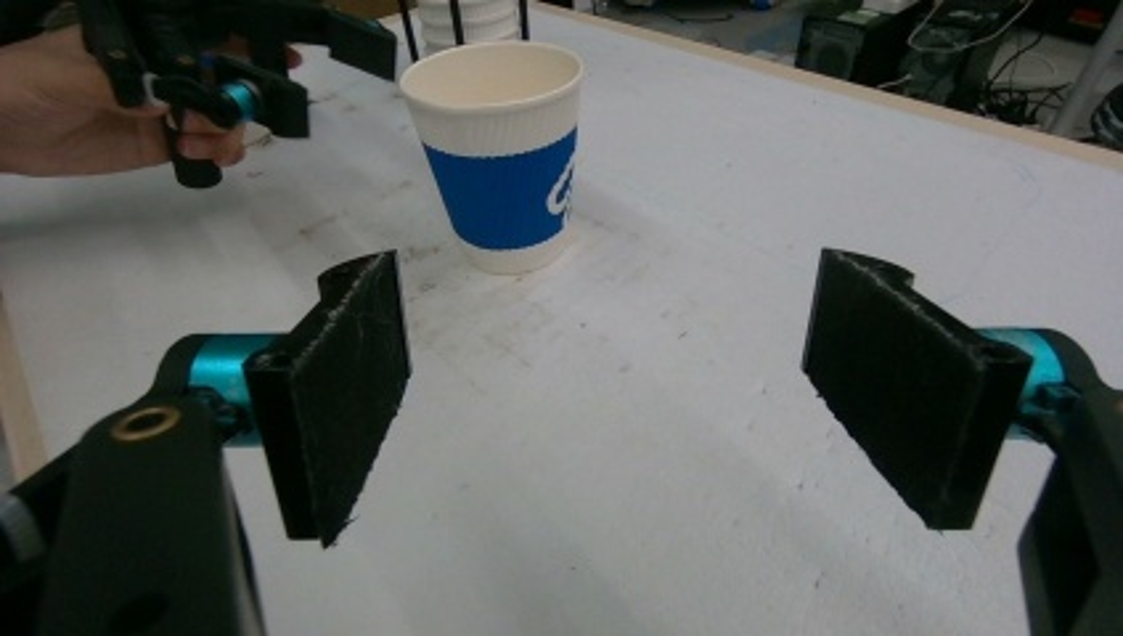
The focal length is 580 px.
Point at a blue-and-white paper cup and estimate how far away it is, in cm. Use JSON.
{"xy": [470, 117], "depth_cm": 22.6}
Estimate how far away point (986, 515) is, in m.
0.185
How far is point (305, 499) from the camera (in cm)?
7.6
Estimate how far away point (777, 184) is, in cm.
33.6
